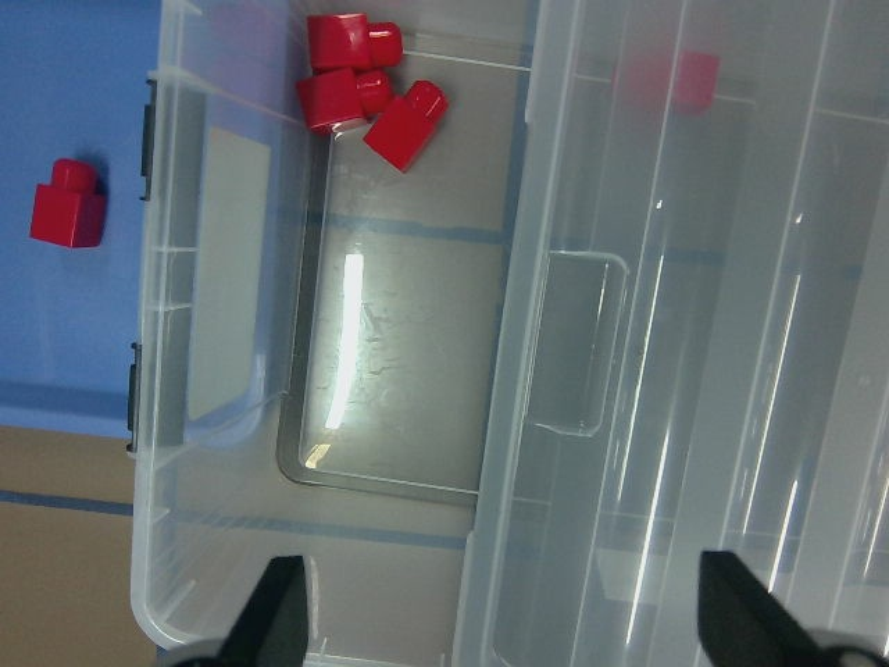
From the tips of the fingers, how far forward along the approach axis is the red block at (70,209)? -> 0.281 metres
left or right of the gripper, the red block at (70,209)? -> left
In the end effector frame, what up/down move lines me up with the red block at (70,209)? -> 0.111 metres up
